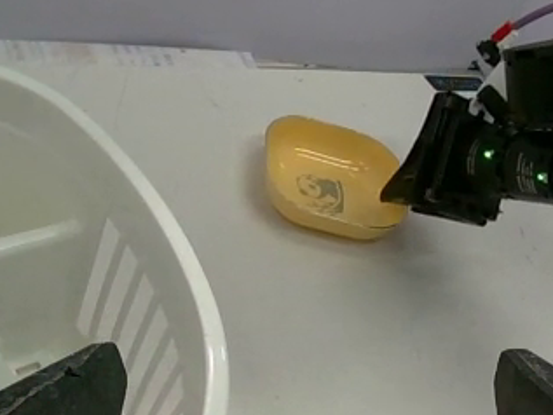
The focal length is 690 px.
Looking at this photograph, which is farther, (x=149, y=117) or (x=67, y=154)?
(x=149, y=117)

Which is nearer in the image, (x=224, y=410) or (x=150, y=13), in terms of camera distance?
(x=224, y=410)

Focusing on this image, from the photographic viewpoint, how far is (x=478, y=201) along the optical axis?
55.8cm

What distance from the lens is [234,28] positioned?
822mm

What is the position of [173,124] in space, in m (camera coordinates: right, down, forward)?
(-0.099, -0.079, 0.690)

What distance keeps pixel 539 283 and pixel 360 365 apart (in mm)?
258

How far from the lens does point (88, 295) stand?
17.15 inches

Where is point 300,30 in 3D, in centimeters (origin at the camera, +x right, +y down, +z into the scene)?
(3.1, -21.3, 86.2)

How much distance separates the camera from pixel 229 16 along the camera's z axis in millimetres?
807

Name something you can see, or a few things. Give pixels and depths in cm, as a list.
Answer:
- yellow plate (318,180): 69.1 cm

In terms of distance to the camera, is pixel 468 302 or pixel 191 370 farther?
pixel 468 302

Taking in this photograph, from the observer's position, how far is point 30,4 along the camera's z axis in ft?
2.33

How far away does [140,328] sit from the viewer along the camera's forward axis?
38.8 centimetres

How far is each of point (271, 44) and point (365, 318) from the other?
0.41m

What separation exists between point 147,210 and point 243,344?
18.9 cm

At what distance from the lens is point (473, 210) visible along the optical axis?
567mm

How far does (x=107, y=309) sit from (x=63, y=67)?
0.36m

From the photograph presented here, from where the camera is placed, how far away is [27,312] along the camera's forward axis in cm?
43.6
